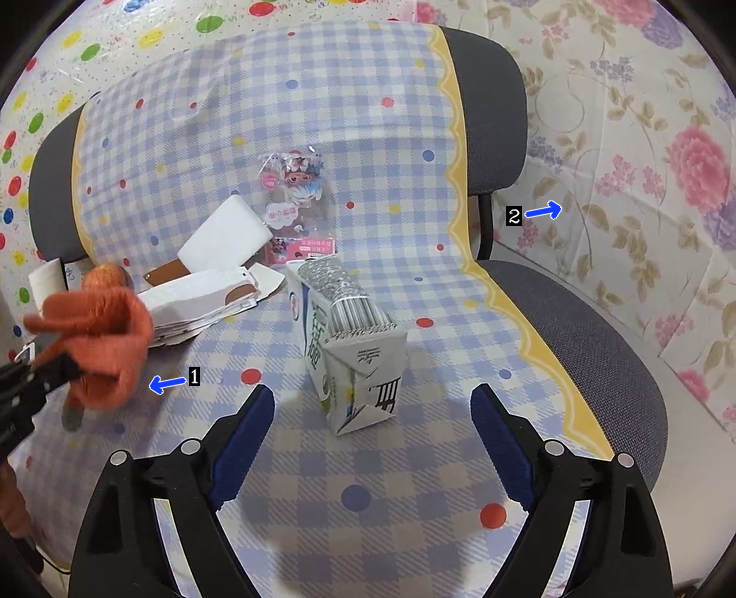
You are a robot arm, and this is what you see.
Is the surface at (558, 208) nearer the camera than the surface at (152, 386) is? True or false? False
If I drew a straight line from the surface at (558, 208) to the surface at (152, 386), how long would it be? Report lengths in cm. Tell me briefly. The distance is about 56.5 cm.
